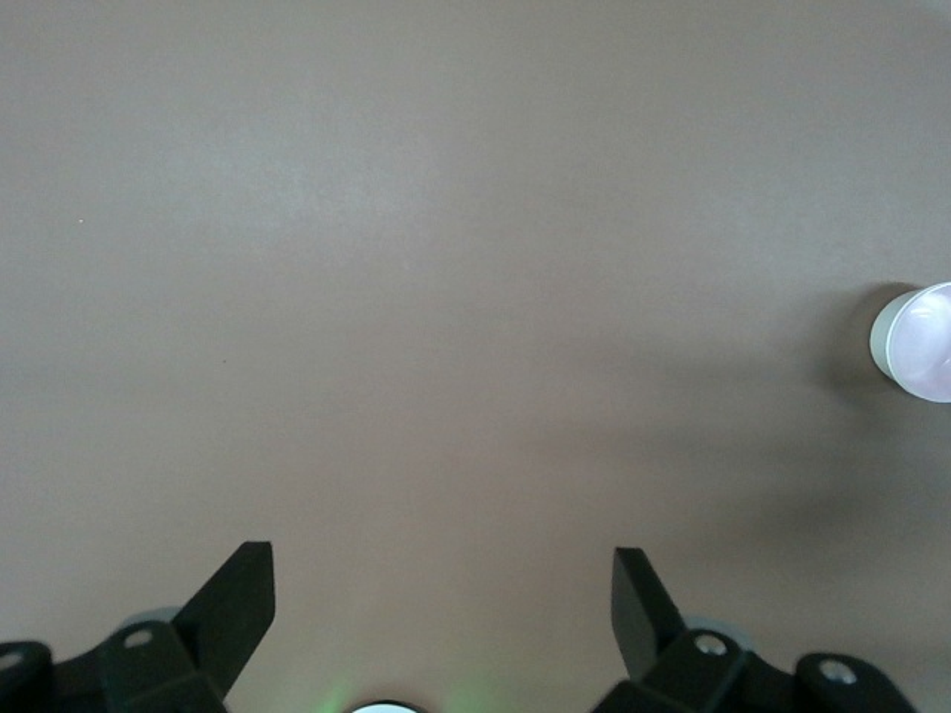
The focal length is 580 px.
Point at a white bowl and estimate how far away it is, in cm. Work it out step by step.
Position in the image: (887, 339)
Edges: (910, 293), (910, 394)
Span in pixels = 394 - 293 = 101 px
True span ~ 10.2 cm
Distance = focal length * true span / span in pixels = 580 * 10.2 / 101 = 58.6 cm
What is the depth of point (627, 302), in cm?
60.8
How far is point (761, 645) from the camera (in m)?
0.67
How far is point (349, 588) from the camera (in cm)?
66.9
